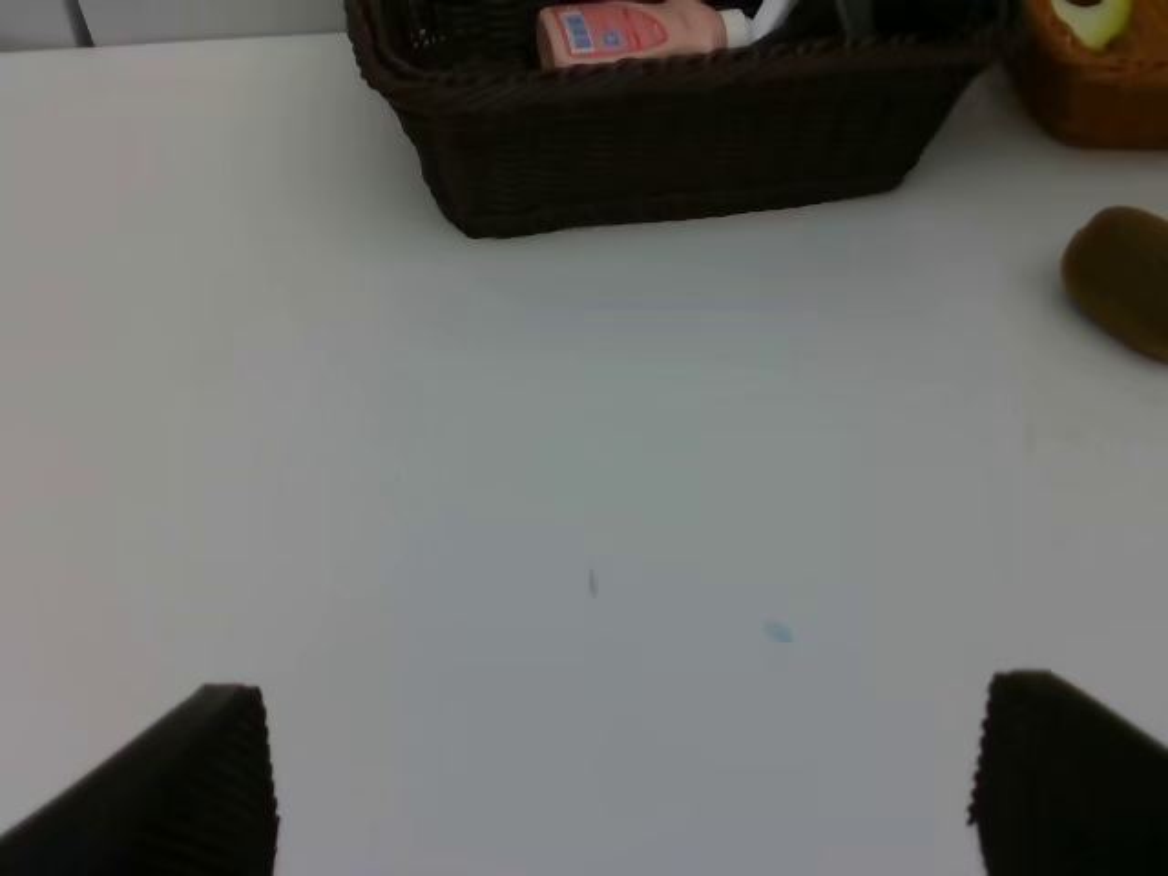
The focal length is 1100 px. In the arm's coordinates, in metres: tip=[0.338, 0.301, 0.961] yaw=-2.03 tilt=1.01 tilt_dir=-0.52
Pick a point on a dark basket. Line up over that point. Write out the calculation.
Dark basket: pixel (677, 146)
Where the gripper would land: below the picture
Offset right in the picture ≈ 0.059 m
Offset up in the picture ≈ 0.357 m
Picture right, in the arm's axes = (cos(yaw), sin(yaw)) = (cos(-2.03), sin(-2.03)) = (-0.443, -0.896)
Picture up, in the arm's axes = (-sin(yaw), cos(yaw)) = (0.896, -0.443)
Move = offset right * picture right + offset up * picture up = 0.059 * (-0.443, -0.896) + 0.357 * (0.896, -0.443) = (0.294, -0.211) m
New position = tip + move = (0.338, 0.301) + (0.294, -0.211) = (0.632, 0.090) m
Distance to move = sqrt(0.294^2 + (-0.211)^2) = 0.362 m
Lined up already (within 0.02 m)? 0.362 >= 0.02, so no
